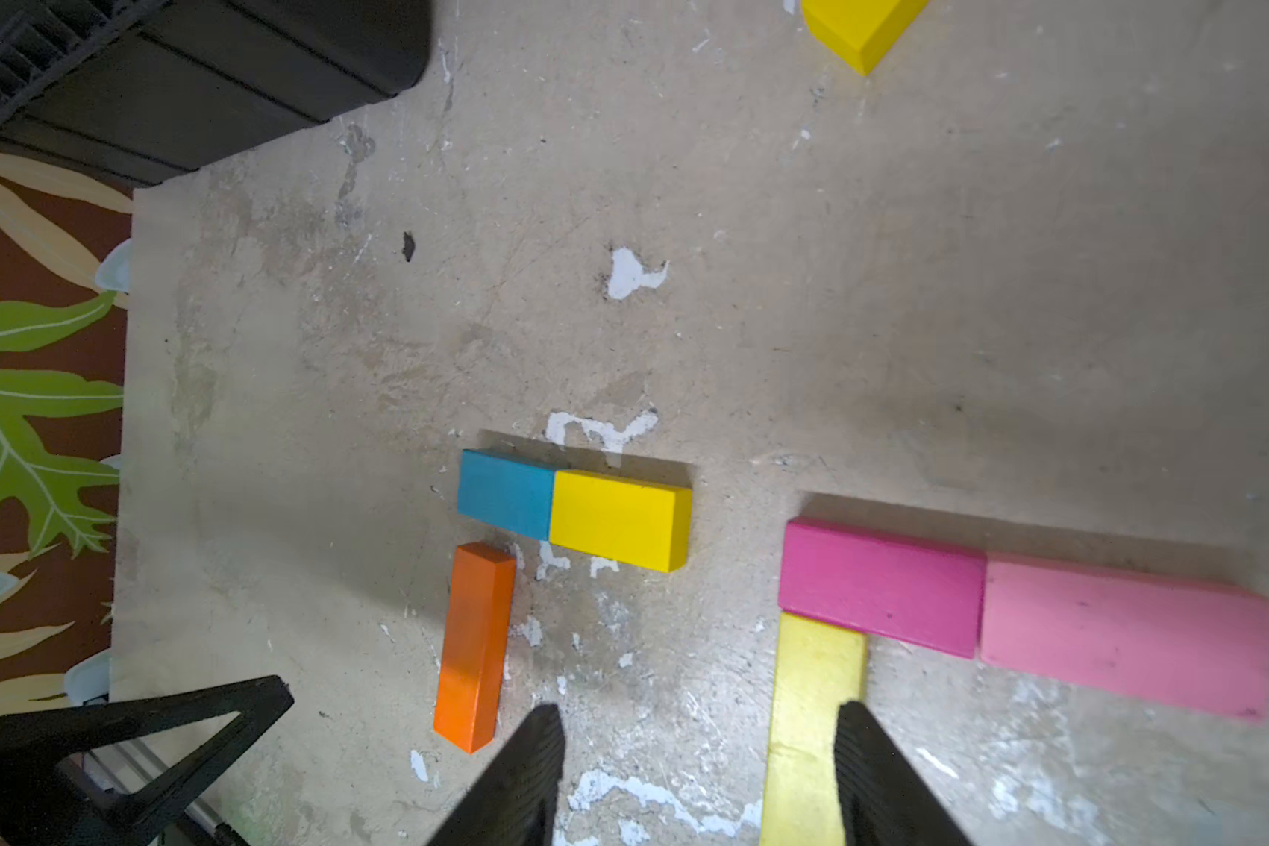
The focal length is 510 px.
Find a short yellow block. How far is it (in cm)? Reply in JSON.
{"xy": [838, 29], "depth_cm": 16.6}
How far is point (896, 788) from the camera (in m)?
0.072
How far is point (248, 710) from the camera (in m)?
0.203
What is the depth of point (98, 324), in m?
0.486
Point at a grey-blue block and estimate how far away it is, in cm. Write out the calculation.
Position in the image: (505, 486)
Edge pixels: (499, 527), (512, 456)
Size in the image = √((512 - 499)² + (527 - 456)²) = 72 px
Actual size ≈ 3.1 cm
Distance = focal length × actual size / size in the image = 510 × 3.1 / 72 = 22.0 cm
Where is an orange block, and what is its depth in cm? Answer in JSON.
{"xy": [480, 591], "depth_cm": 23.9}
